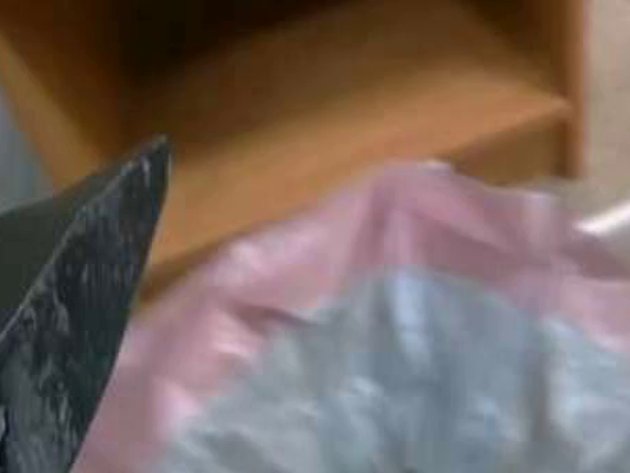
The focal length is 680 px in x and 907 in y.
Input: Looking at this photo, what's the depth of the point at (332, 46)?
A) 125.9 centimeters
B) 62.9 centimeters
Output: B) 62.9 centimeters
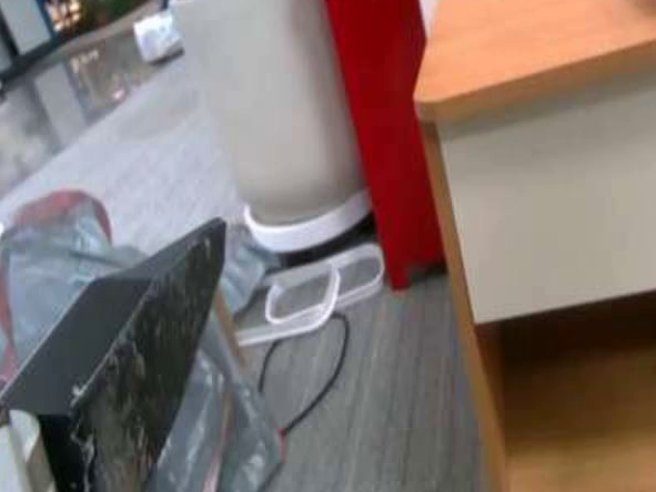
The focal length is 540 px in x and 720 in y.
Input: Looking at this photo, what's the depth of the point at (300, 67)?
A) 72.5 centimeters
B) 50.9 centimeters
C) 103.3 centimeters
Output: C) 103.3 centimeters
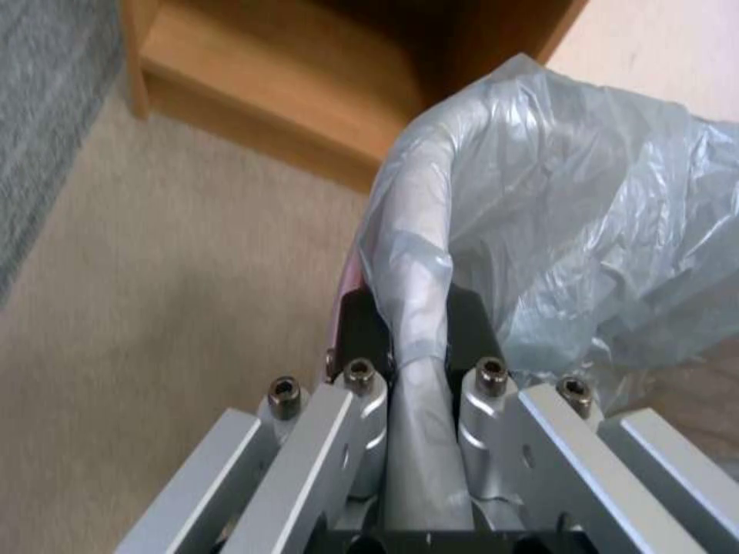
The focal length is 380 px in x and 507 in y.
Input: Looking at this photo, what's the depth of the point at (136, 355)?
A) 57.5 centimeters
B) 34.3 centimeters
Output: B) 34.3 centimeters
